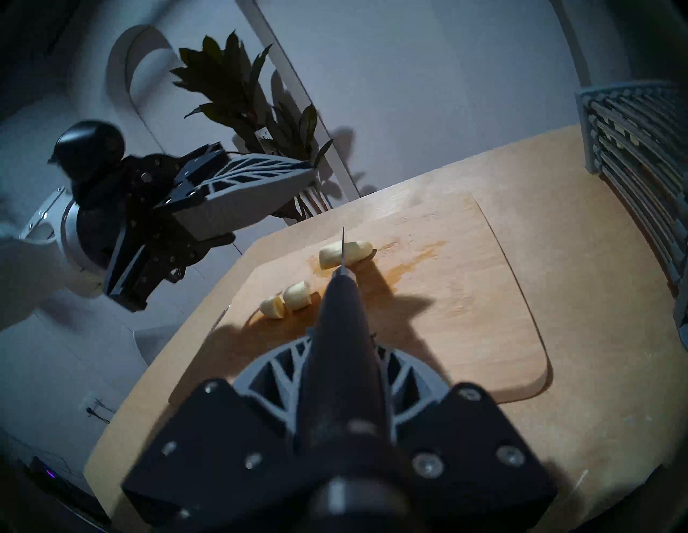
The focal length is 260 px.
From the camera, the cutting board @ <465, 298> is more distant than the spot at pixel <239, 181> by four centimetres.
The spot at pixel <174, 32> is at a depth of one hundred fifteen centimetres.
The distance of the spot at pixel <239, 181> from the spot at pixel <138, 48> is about two hundred thirty-nine centimetres.
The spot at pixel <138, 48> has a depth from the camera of one hundred thirty-nine centimetres.
